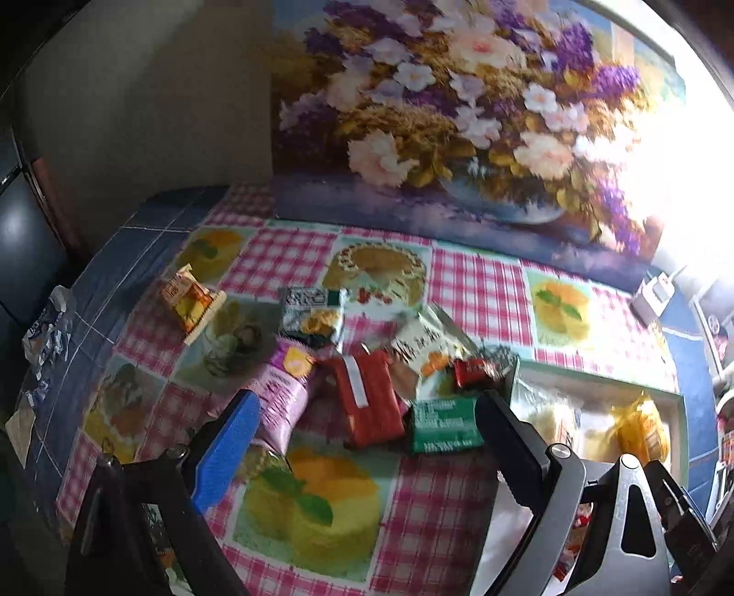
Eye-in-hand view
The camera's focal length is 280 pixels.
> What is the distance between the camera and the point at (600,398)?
214 mm
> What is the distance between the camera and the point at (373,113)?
272 mm
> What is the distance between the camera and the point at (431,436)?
193 mm
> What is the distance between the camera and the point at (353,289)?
309 mm
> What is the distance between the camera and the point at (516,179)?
277 mm
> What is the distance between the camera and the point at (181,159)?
452 mm
